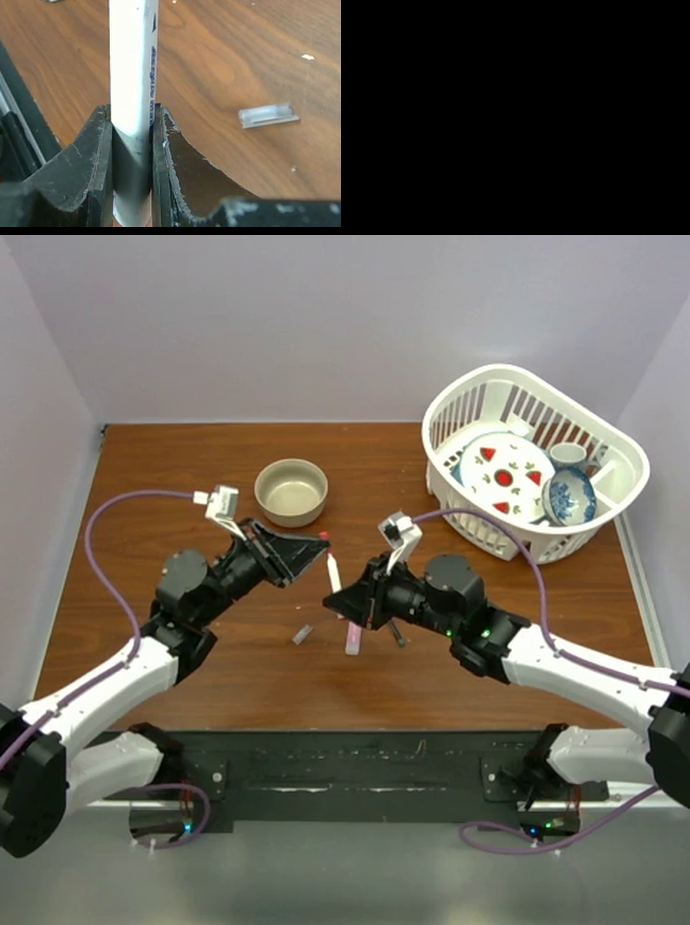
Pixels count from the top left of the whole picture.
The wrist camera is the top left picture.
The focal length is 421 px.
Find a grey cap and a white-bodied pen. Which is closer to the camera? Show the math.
Grey cap: at (267, 115), depth ≈ 32.6 cm
White-bodied pen: at (134, 48), depth ≈ 10.6 cm
Compare the depths: 10.6 < 32.6
Closer: white-bodied pen
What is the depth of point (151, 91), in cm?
11.6
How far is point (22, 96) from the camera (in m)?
0.518
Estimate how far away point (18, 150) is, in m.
0.475
